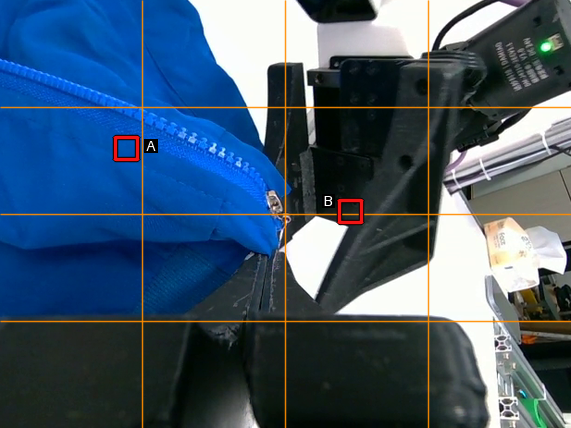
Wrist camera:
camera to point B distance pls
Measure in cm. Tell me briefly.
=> Around 22.9 centimetres.
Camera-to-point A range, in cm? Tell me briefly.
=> That's 14.9 centimetres.
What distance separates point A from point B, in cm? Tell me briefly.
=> I'd say 13.5 centimetres.
